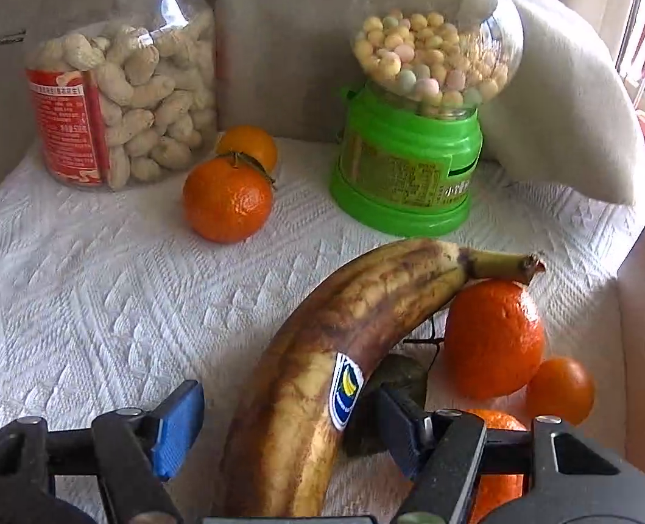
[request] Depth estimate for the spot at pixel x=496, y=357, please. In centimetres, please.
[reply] 15cm
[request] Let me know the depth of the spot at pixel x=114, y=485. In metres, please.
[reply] 0.06m
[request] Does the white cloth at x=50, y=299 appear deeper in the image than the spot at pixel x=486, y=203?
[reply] no
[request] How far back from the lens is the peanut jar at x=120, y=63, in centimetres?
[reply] 20cm
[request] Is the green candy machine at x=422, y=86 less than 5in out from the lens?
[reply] no
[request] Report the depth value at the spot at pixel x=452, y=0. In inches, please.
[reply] 7in
